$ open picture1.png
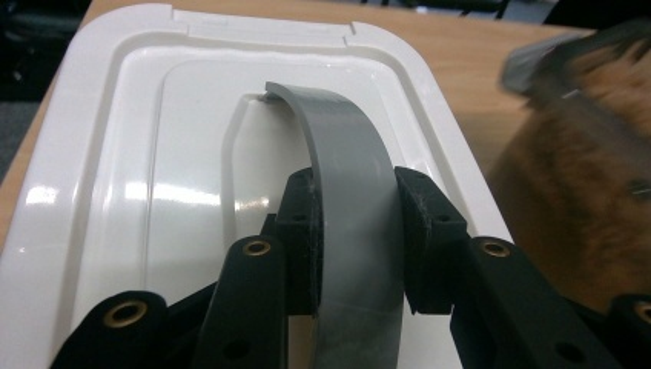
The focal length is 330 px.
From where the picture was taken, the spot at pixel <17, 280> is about 9 centimetres away.
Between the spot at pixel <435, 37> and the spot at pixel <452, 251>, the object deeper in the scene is the spot at pixel <435, 37>.
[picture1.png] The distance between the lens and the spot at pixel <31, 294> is 9 centimetres.
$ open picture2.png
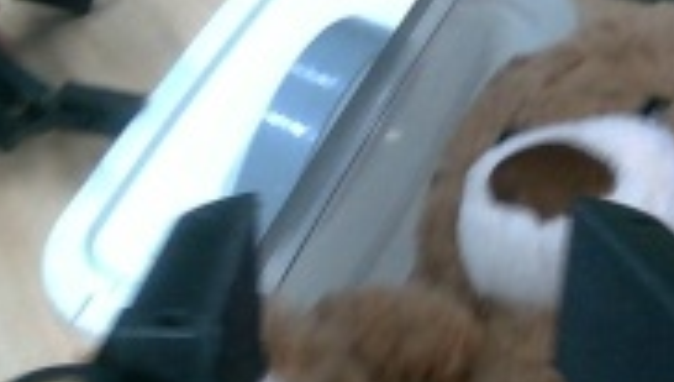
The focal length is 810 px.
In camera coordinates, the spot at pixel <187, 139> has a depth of 38 centimetres.
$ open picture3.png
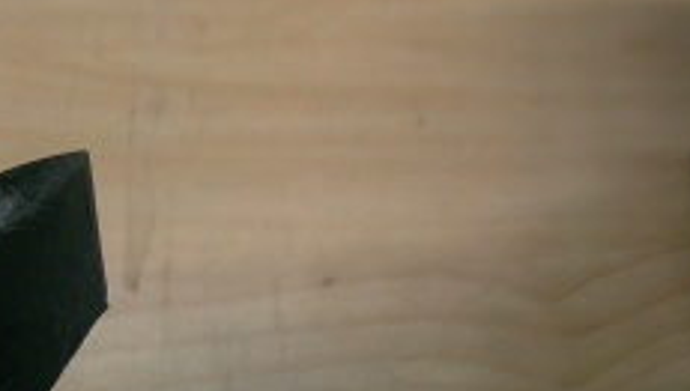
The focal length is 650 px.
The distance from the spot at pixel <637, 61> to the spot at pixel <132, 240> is 20 centimetres.
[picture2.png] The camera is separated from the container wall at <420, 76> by 22 centimetres.
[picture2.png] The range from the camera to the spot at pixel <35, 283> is 35 centimetres.
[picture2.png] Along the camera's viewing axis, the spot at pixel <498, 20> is 25 centimetres out.
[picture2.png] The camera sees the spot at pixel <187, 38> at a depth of 41 centimetres.
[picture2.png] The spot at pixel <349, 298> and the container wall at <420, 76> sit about 7 centimetres from each other.
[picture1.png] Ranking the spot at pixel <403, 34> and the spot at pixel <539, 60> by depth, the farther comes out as the spot at pixel <403, 34>.
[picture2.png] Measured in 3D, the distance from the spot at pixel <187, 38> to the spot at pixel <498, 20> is 21 centimetres.
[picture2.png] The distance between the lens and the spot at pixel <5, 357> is 33 centimetres.
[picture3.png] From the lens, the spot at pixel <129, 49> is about 24 centimetres away.
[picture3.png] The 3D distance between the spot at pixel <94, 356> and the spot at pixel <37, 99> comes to 10 centimetres.
